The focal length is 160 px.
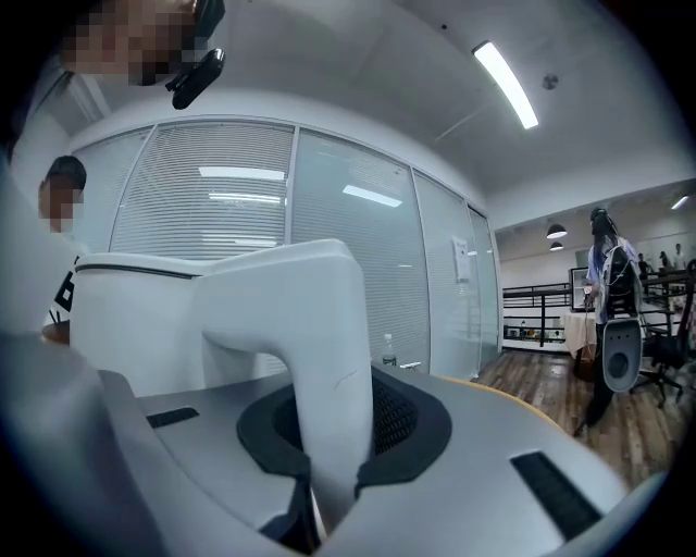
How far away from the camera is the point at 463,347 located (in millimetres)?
1472

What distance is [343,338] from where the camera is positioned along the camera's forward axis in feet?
0.199

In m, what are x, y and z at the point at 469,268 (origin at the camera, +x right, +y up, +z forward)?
(1.358, 0.115, 1.627)

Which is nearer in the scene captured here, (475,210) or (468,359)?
(468,359)

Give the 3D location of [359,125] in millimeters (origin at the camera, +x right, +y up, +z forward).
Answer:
(86, 1348, 1141)

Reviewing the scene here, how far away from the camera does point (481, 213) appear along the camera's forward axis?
203.1 centimetres

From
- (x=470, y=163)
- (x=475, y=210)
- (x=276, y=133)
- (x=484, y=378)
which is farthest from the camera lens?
(x=470, y=163)

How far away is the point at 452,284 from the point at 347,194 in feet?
4.126

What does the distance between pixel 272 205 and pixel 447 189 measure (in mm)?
1873

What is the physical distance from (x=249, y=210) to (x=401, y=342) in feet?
4.096

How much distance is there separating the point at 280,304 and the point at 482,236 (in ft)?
9.110

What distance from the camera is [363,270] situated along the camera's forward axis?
3.302 ft

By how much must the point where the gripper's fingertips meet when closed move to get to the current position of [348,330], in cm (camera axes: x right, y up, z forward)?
(0.7, 3.3, -4.5)

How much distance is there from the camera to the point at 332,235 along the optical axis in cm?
93.8

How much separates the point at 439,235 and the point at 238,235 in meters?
1.577

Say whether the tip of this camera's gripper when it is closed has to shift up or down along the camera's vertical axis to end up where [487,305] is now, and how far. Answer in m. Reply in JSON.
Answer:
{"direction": "down", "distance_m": 0.312}

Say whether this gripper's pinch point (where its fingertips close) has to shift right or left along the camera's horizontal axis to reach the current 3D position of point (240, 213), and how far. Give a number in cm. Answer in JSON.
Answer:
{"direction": "left", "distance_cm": 54.7}

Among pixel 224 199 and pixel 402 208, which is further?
pixel 402 208

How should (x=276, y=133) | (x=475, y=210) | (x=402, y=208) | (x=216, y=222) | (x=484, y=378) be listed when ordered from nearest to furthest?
(x=216, y=222) < (x=276, y=133) < (x=402, y=208) < (x=484, y=378) < (x=475, y=210)

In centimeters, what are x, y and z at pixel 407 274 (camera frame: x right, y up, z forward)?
(42.3, 2.6, 116.9)

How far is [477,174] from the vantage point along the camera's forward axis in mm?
2264

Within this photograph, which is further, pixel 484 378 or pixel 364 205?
pixel 484 378

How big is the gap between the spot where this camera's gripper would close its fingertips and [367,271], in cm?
92.4

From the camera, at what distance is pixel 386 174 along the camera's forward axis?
47.01 inches

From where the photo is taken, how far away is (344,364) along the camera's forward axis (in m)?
0.060

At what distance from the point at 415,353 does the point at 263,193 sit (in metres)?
1.472

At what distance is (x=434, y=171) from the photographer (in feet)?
5.055
